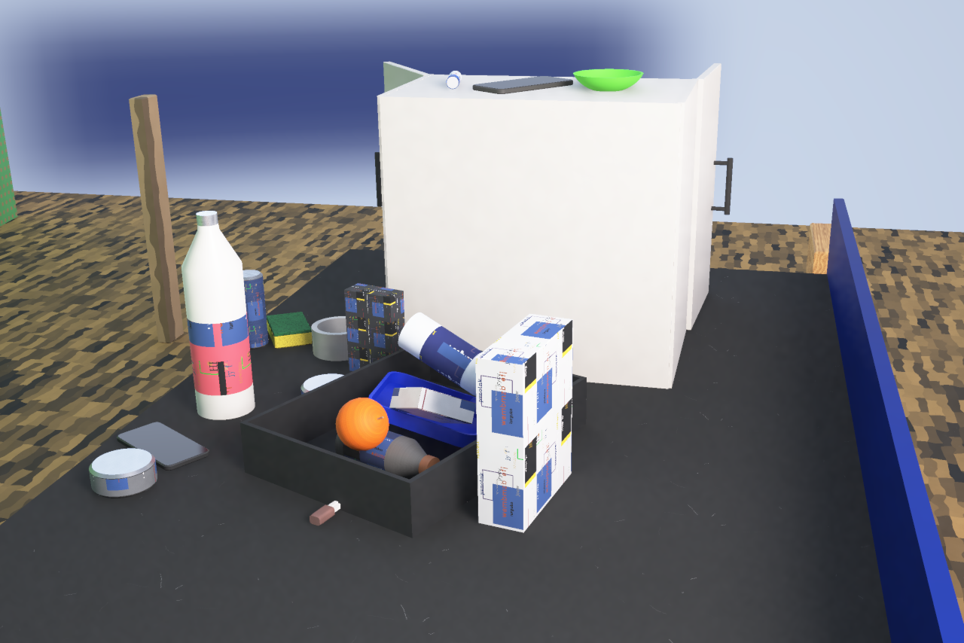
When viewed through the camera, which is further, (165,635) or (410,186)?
(410,186)

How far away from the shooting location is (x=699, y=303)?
2.095 metres

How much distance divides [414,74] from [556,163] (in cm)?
45.3

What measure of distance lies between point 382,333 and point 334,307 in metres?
0.452

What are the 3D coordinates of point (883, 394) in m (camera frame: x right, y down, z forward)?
(0.485, 0.088, 1.340)

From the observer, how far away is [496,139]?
1.705 meters

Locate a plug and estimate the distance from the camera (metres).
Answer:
(324, 513), 1.385 metres

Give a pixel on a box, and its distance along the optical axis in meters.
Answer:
(432, 405), 1.469 meters

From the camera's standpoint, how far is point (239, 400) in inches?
66.36

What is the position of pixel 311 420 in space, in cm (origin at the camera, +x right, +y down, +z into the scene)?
(-24.6, 14.3, 159.8)

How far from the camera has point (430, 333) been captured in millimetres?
1618

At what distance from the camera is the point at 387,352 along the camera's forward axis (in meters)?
1.751

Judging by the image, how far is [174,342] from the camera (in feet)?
14.384

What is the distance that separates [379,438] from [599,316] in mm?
478

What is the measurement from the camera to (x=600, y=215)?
1.704 meters

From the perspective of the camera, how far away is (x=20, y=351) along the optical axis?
4.308 metres

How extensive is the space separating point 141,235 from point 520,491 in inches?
197.09

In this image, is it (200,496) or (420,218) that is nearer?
(200,496)
